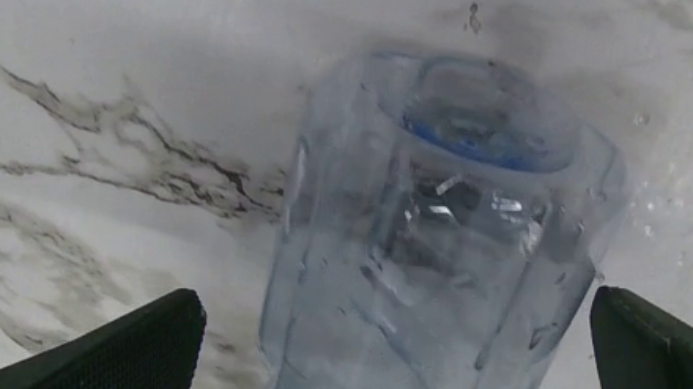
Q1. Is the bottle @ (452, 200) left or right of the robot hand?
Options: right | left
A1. right

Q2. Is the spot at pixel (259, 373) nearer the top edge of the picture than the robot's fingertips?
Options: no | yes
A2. no

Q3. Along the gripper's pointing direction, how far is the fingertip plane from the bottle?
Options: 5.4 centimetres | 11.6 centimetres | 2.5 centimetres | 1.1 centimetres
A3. 1.1 centimetres

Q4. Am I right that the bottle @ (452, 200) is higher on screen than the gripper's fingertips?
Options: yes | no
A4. yes

